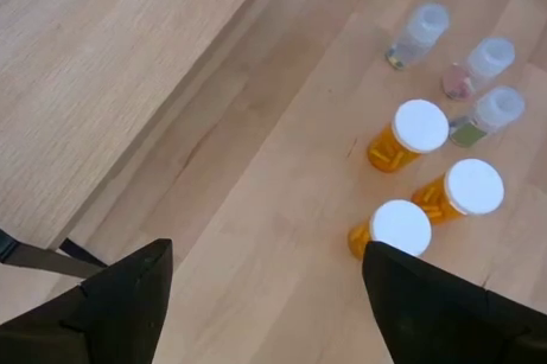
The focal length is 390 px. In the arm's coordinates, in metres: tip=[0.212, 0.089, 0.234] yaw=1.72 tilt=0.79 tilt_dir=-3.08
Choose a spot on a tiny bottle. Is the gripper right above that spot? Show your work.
Tiny bottle: pixel (426, 26)
Spot straight below the gripper: (224, 335)
Gap right in the picture ≈ 0.173 m
Gap up in the picture ≈ 0.252 m
Picture right, in the arm's axes = (cos(yaw), sin(yaw)) = (cos(1.72), sin(1.72)) = (-0.149, 0.989)
Picture up, in the arm's axes = (-sin(yaw), cos(yaw)) = (-0.989, -0.149)
Move = gap right · picture right + gap up · picture up = 0.173 · (-0.149, 0.989) + 0.252 · (-0.989, -0.149) = (-0.275, 0.134) m
Target = tip + move = (0.212, 0.089) + (-0.275, 0.134) = (-0.063, 0.223) m
Length of the move = √((-0.275)² + 0.134²) = 0.306 m
Lined up (within 0.02 m)? 0.306 ≥ 0.02, so no
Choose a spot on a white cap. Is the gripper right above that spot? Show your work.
White cap: pixel (400, 223)
Spot straight below the gripper: (224, 335)
Gap right in the picture ≈ 0.123 m
Gap up in the picture ≈ 0.071 m
Picture right, in the arm's axes = (cos(yaw), sin(yaw)) = (cos(1.72), sin(1.72)) = (-0.149, 0.989)
Picture up, in the arm's axes = (-sin(yaw), cos(yaw)) = (-0.989, -0.149)
Move = gap right · picture right + gap up · picture up = 0.123 · (-0.149, 0.989) + 0.071 · (-0.989, -0.149) = (-0.089, 0.111) m
Target = tip + move = (0.212, 0.089) + (-0.089, 0.111) = (0.123, 0.200) m
Length of the move = √((-0.089)² + 0.111²) = 0.142 m
Lined up (within 0.02 m)? 0.142 ≥ 0.02, so no
